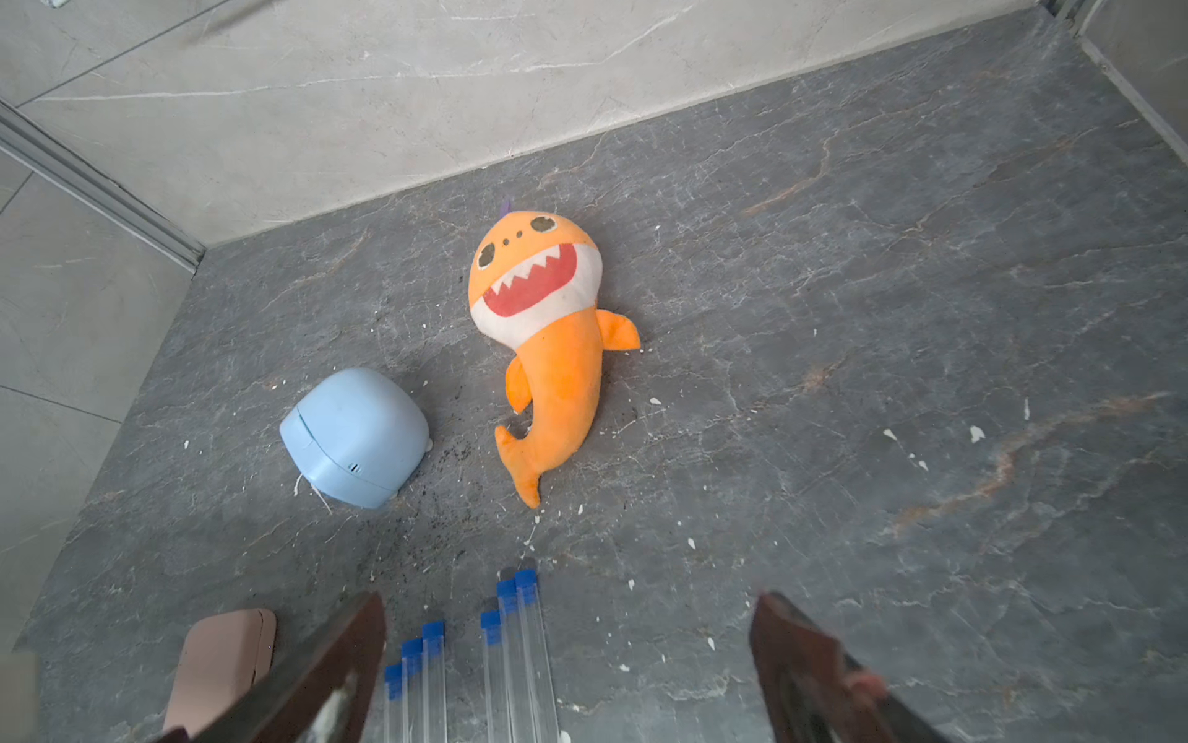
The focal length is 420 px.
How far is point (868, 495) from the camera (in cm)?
27.5
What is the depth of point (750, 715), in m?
0.25
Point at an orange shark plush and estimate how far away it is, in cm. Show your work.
Pixel: (538, 261)
Endpoints: (532, 211), (578, 447)
Apparent size = √((578 − 532)² + (447 − 211)²) = 240 px
Actual size ≈ 18.6 cm
Distance = focal length × actual size / apparent size = 420 × 18.6 / 240 = 32.6 cm
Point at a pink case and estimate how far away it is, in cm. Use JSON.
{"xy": [224, 661], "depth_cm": 33.5}
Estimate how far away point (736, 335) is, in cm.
34.9
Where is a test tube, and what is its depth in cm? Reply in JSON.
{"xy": [526, 579], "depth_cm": 30.9}
